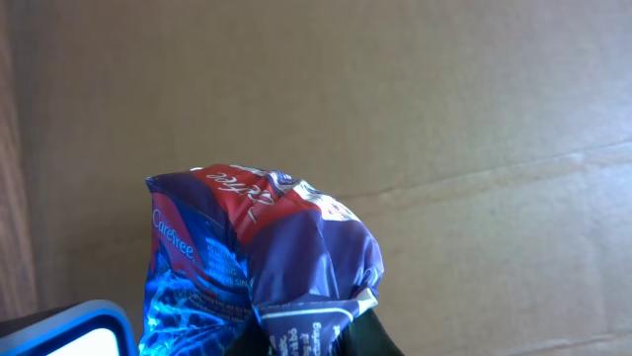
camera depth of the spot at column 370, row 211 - 0.257 meters
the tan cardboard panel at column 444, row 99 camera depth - 0.275 meters
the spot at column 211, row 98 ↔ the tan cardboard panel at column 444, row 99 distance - 0.198 meters
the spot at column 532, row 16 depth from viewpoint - 0.293 meters
